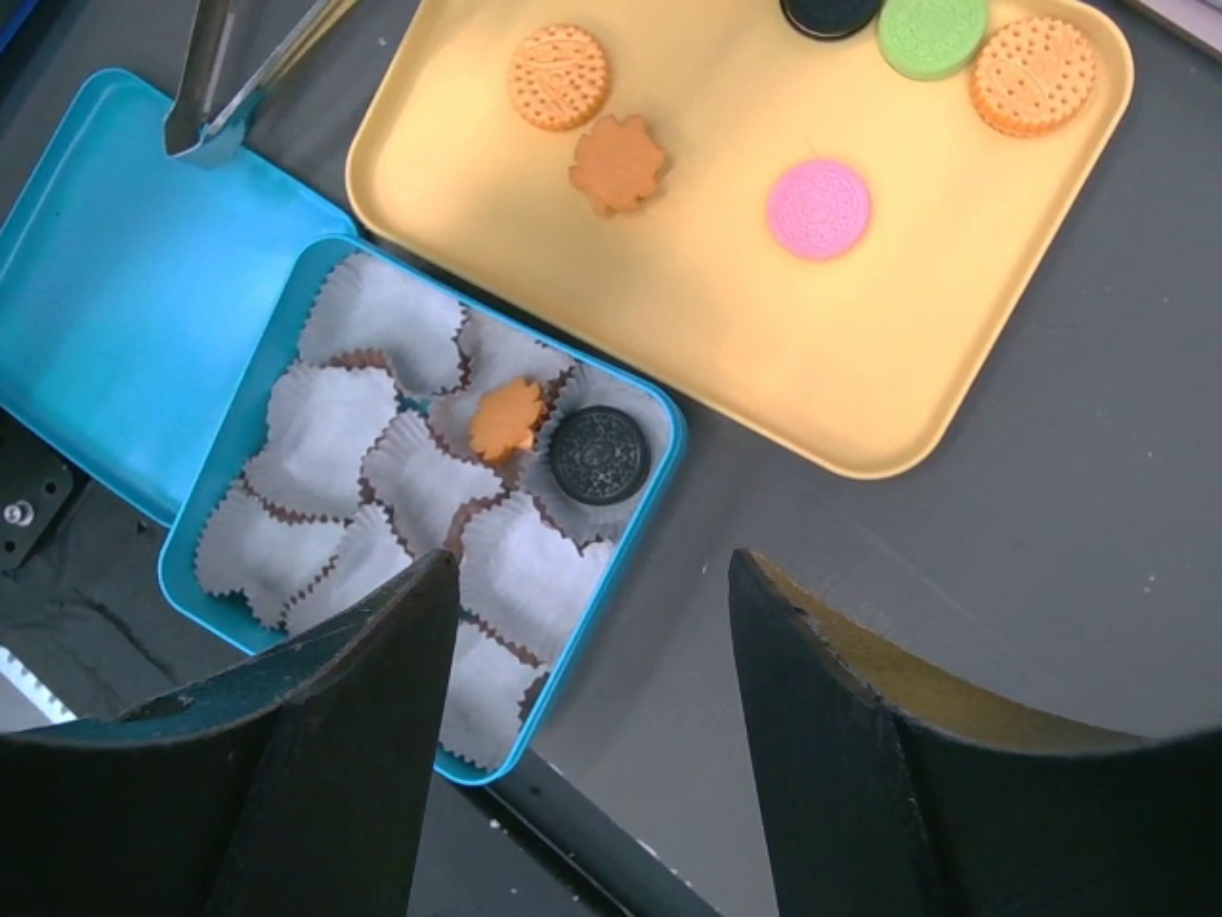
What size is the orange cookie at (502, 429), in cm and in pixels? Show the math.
Actual size ≈ 4.3 cm
Edges: (489, 463), (523, 378)
Apparent size = √((523 - 489)² + (463 - 378)²) = 92 px
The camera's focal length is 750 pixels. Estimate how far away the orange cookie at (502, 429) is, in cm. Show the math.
Depth = focal length × actual size / apparent size = 750 × 4.3 / 92 = 35.1 cm
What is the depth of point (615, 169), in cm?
34.3
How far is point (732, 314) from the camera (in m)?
0.346
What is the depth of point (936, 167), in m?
0.330
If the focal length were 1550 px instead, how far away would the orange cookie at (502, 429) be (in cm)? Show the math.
Depth = focal length × actual size / apparent size = 1550 × 4.3 / 92 = 72.4 cm
